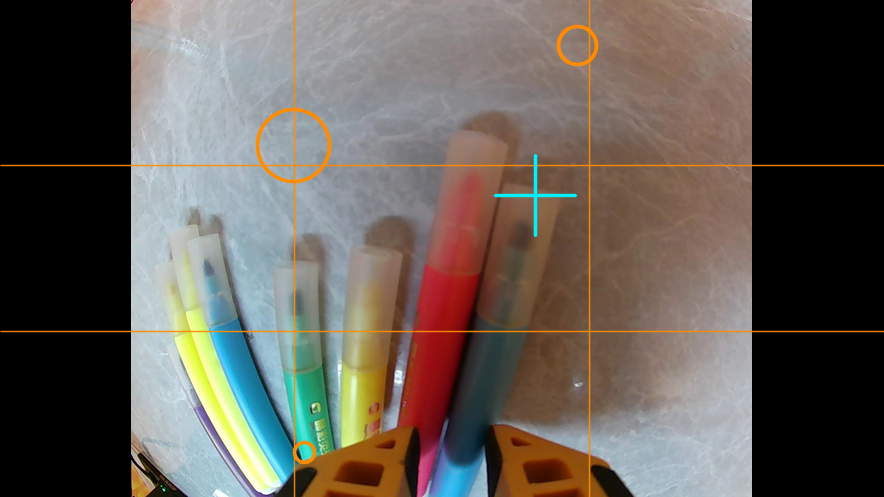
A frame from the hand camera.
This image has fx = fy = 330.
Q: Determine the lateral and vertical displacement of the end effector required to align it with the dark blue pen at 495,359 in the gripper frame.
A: In the plane normal to the approach direction, the tool must move to align with the dark blue pen at 495,359 by 0.4 inches right and 1.0 inches up.
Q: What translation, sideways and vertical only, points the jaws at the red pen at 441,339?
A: The end effector points straight at the red pen at 441,339 after shifting 0.1 inches left and 1.1 inches up.
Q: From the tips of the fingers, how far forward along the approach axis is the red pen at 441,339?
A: Ignoring sideways offset, the red pen at 441,339 is ahead of the fingertips along the gripper's axis by 0.4 inches.
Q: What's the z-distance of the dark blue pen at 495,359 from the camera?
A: The dark blue pen at 495,359 sits 3.2 inches from the camera.
